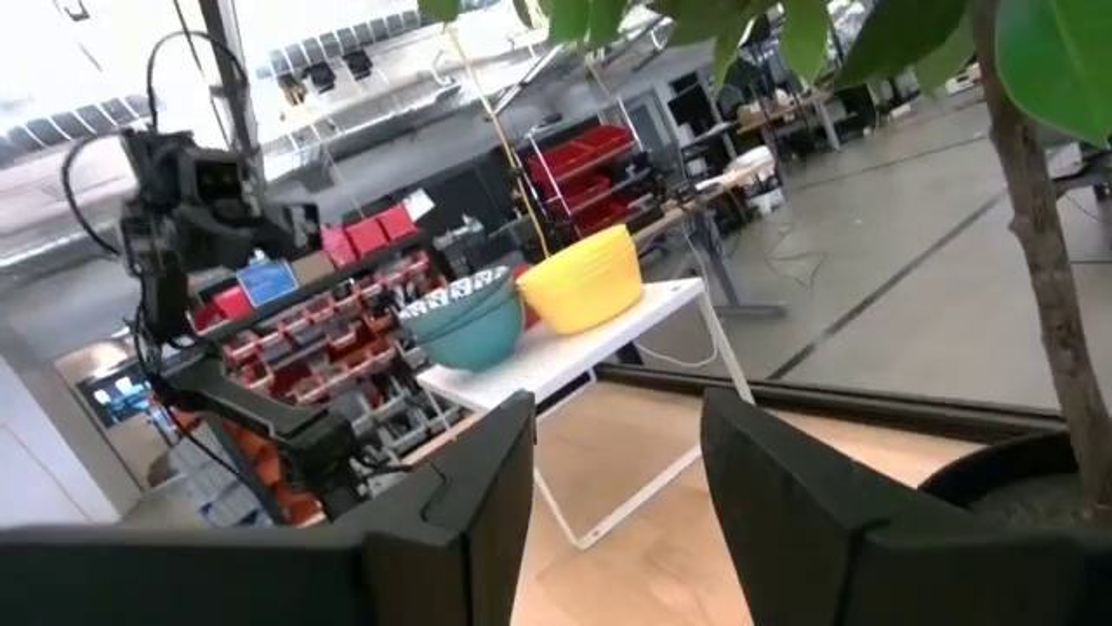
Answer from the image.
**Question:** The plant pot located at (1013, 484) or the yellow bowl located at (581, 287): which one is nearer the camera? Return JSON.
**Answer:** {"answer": "plant pot"}

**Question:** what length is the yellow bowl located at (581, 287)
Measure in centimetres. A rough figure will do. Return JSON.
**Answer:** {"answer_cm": 10}

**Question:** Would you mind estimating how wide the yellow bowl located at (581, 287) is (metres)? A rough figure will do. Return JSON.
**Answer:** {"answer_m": 0.07}

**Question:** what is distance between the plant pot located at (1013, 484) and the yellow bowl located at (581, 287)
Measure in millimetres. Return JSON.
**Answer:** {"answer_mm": 337}

